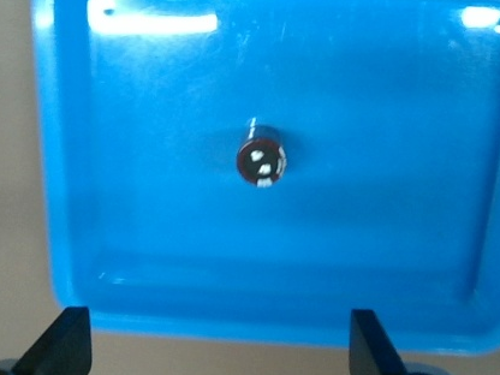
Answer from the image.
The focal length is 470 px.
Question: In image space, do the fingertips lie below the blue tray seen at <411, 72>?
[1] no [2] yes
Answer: 2

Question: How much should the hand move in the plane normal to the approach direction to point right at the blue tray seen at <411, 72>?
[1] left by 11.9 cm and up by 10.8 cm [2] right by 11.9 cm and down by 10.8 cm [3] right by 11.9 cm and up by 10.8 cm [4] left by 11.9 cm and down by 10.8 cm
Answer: 3

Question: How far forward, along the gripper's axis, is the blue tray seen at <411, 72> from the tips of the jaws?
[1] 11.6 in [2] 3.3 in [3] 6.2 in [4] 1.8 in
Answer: 3

